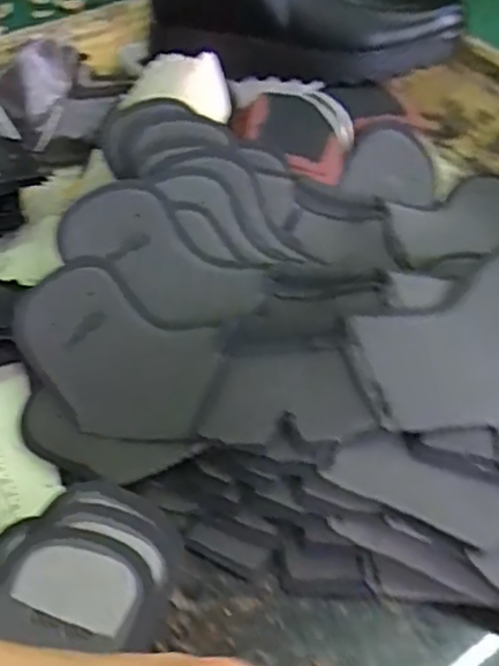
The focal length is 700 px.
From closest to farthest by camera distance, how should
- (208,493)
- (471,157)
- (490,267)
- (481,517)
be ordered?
(481,517), (208,493), (490,267), (471,157)

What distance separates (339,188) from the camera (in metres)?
0.518

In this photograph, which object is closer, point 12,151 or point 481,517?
point 481,517

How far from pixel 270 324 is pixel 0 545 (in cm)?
18.7

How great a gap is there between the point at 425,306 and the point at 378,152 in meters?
0.185

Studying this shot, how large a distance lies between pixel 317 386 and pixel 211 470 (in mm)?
71

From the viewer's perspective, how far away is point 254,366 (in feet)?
1.236

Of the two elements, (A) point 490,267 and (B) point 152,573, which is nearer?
(B) point 152,573

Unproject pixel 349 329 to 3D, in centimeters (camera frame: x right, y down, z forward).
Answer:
(5.2, -0.1, 37.4)

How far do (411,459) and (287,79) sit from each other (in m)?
0.367

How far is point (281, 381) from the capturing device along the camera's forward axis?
365 mm

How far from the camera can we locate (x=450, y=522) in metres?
0.327

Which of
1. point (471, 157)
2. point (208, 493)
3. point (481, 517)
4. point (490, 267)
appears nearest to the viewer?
point (481, 517)

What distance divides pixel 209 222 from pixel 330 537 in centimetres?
22.5

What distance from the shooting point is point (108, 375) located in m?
0.420

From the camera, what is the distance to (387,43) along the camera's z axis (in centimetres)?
56.3

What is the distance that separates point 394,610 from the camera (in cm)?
33.6

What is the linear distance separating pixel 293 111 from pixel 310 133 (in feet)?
0.108

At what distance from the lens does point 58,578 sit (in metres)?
0.332

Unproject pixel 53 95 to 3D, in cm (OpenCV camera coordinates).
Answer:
(-16.0, -19.2, 58.8)

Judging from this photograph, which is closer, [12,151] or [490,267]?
[490,267]

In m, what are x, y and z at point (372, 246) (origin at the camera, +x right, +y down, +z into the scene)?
(0.084, -0.058, 0.495)

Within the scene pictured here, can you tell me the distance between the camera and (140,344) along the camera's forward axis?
421 millimetres
